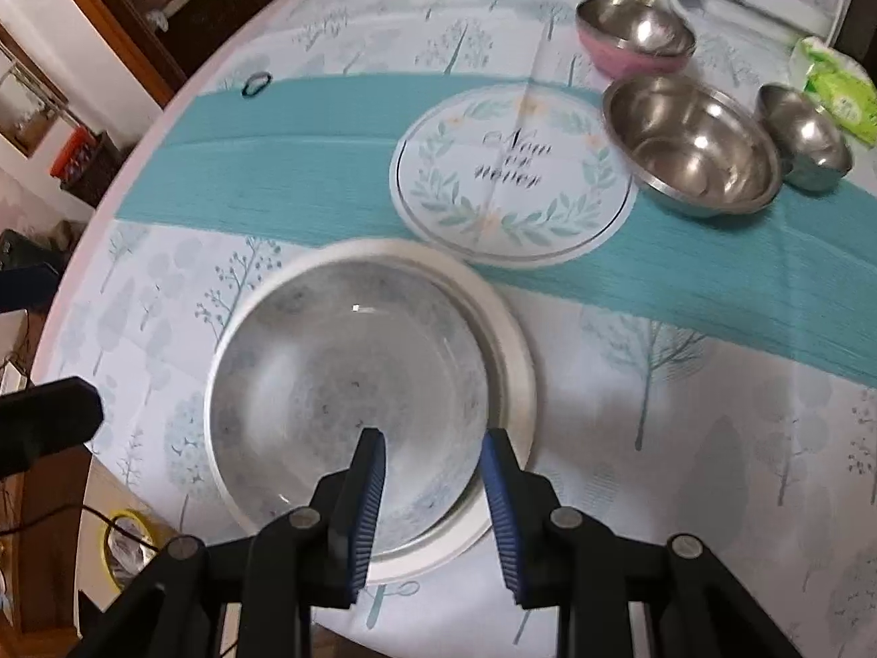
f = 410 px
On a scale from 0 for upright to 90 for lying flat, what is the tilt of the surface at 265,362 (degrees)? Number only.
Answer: 60
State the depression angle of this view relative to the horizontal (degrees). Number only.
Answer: 67
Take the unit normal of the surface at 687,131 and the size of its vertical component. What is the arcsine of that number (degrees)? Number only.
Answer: 44
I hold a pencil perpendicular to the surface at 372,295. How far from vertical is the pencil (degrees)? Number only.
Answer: 43
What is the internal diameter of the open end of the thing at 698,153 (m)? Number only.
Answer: 0.133
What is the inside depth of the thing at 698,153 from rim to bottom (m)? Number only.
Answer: 0.048
